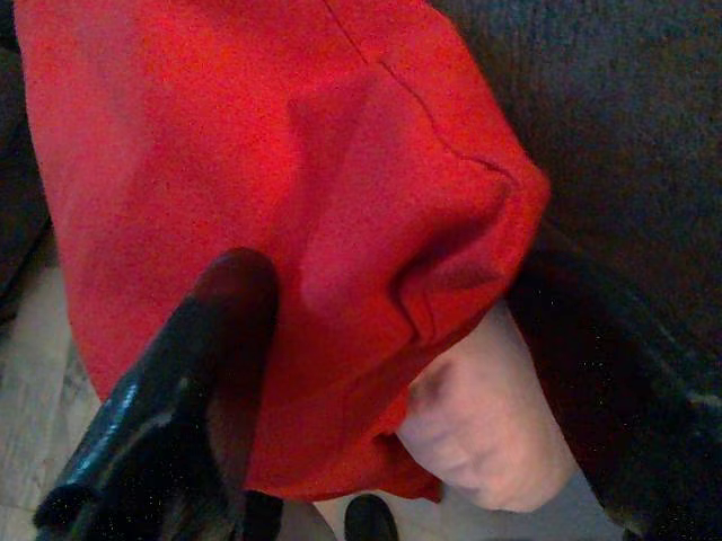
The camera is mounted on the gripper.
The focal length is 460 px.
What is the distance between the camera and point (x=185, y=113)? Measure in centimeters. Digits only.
11
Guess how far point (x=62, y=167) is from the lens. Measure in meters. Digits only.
0.14
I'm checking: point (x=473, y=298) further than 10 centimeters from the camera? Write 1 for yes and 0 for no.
0
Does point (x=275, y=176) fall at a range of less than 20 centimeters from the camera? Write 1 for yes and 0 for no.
1
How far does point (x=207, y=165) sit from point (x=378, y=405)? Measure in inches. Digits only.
3
